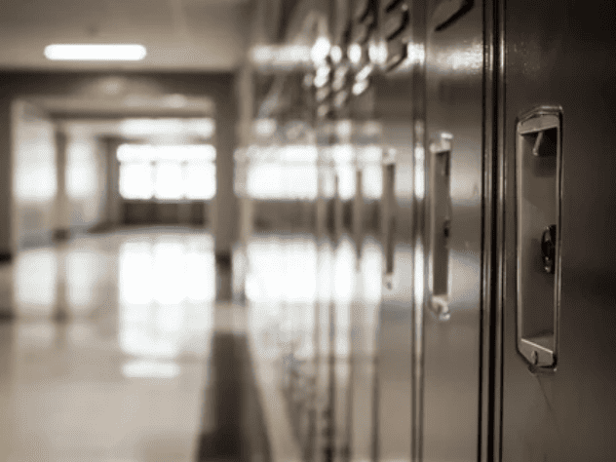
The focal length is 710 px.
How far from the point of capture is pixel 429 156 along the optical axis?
109 centimetres

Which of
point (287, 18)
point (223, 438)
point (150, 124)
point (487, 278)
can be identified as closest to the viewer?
point (487, 278)

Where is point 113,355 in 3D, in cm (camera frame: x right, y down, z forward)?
(-145, 93, 525)

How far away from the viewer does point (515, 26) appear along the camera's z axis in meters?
0.73

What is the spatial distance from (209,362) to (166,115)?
1392 cm

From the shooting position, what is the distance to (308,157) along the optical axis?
295 cm

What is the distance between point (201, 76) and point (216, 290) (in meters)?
5.80

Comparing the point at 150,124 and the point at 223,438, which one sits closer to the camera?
the point at 223,438

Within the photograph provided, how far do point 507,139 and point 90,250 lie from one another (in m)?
16.0

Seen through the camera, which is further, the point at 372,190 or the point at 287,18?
the point at 287,18

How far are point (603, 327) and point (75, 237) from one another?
21.4m

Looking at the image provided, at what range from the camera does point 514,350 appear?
2.45ft

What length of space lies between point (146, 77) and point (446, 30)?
1270 centimetres

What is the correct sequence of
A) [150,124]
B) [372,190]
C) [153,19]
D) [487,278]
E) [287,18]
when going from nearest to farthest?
[487,278], [372,190], [287,18], [153,19], [150,124]

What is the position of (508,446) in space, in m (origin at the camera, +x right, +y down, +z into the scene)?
(0.22, 0.23, 0.77)

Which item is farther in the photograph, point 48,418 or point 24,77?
point 24,77

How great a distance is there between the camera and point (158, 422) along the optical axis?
3712mm

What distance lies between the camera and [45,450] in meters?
3.25

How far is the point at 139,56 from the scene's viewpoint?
9876 mm

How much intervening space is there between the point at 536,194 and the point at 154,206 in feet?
96.8

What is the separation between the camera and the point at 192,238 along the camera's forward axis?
19945mm

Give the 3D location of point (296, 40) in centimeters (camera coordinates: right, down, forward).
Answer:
(-5, -91, 338)

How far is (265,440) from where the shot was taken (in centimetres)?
347
